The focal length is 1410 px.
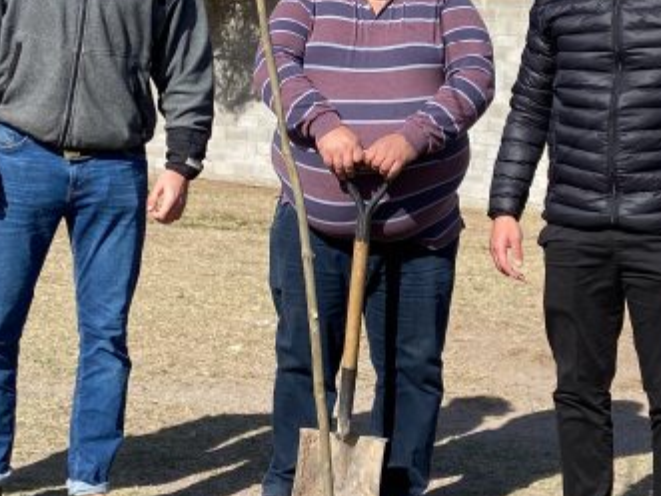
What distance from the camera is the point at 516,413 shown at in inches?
259

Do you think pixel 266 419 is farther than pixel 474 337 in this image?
No

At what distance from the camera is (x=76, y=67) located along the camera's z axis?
4.24m

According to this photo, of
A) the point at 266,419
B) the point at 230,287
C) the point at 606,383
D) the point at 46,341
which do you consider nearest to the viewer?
the point at 606,383

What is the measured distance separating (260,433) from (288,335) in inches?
63.9

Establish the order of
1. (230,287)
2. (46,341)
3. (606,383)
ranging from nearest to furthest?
(606,383) → (46,341) → (230,287)

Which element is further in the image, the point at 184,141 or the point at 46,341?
the point at 46,341

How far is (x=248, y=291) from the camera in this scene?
971cm

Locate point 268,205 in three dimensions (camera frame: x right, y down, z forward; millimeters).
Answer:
(-704, -488, 16113)

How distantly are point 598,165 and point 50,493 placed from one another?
220cm

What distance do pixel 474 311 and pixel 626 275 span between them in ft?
17.6

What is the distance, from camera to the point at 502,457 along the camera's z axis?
5.73m

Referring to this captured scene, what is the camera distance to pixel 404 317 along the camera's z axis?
436 centimetres

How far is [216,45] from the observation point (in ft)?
66.9

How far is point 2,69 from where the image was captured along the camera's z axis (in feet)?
14.0

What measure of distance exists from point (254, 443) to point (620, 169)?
2.38m

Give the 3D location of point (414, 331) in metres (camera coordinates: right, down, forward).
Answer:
(0.26, 0.26, 4.36)

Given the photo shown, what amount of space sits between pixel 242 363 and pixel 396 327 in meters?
3.16

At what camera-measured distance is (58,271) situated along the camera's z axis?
32.6 ft

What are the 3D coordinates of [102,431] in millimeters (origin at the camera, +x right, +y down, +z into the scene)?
(-724, 581, 4493)

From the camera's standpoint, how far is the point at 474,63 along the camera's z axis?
4.21 m

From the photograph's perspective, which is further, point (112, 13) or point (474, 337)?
point (474, 337)

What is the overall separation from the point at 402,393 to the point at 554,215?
2.51 feet
